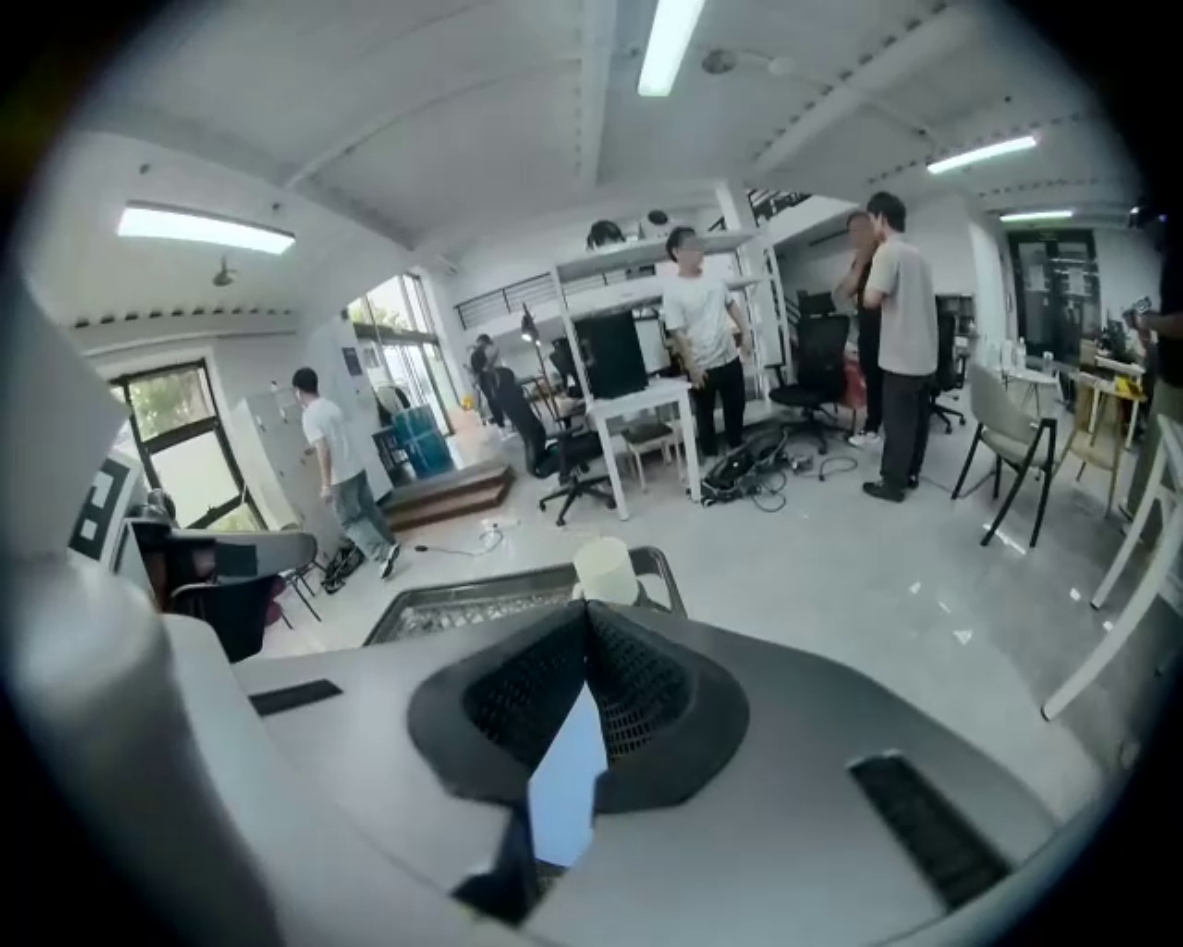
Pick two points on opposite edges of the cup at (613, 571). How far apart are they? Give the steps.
True size: about 8.6 cm
Endpoints: (575, 571), (634, 571)
Apparent size = 634 - 575 = 59 px
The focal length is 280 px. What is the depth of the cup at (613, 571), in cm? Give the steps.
Distance = focal length * true size / apparent size = 280 * 8.6 / 59 = 40.8 cm
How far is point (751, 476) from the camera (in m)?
1.635
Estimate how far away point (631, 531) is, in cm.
167.7
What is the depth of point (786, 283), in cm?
451.8
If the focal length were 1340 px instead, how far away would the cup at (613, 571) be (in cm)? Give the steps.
Distance = focal length * true size / apparent size = 1340 * 8.6 / 59 = 195.3 cm
